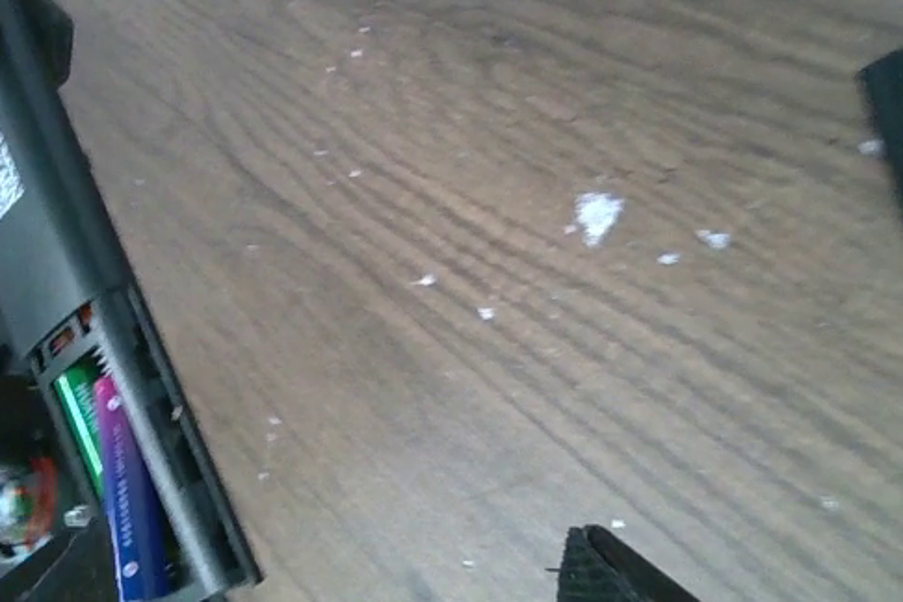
Sliding the camera sideways to get the remote out of the shot quickest, which way should it move, right or left?
=> right
Cutting away the image from the top down, is the remote gone before the purple-blue battery at (x=138, y=504)?
=> yes
